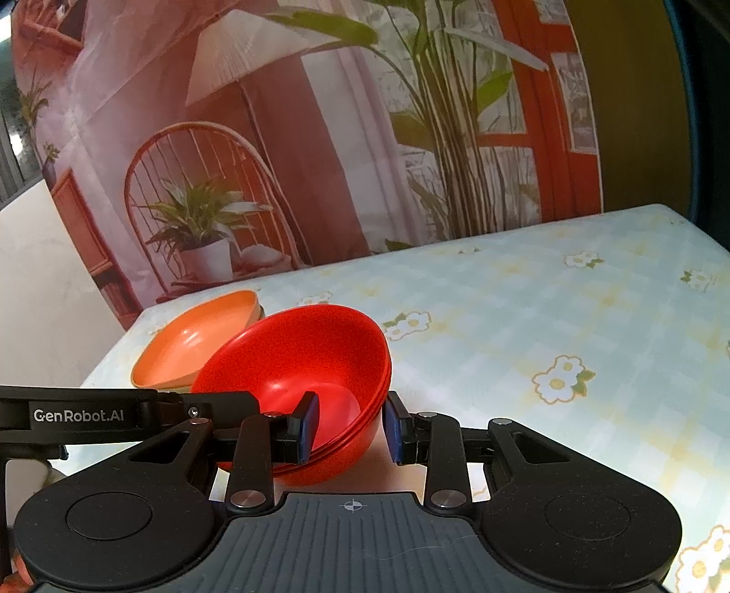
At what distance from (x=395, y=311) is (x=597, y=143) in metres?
0.389

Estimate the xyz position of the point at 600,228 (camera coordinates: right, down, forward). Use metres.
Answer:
(0.316, -0.115, 0.333)

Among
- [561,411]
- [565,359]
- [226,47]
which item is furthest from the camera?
[226,47]

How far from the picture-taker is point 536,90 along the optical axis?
12.85 inches

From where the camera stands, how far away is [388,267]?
0.418 meters

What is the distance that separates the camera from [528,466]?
0.061 metres

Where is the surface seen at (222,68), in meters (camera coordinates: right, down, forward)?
(-0.202, -0.398, 0.404)

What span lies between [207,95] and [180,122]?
0.257 ft

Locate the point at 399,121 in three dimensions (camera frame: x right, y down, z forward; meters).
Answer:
(0.070, -0.278, 0.416)

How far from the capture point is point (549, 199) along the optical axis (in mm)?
411

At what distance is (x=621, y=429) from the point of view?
0.483 ft

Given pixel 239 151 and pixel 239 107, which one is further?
pixel 239 151

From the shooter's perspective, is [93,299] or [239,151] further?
[93,299]

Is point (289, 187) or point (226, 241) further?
point (226, 241)

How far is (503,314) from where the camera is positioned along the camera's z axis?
275mm

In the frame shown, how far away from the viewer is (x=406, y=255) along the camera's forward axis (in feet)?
1.419

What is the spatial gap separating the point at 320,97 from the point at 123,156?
1.485ft

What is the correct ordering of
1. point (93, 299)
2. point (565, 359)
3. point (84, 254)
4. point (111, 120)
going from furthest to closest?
point (93, 299), point (84, 254), point (111, 120), point (565, 359)

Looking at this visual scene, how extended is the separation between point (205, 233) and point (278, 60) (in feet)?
1.171

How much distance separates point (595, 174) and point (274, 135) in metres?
0.492

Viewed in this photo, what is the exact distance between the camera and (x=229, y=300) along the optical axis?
0.376m

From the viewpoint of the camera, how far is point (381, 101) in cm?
40.3

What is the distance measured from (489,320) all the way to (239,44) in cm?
52.2
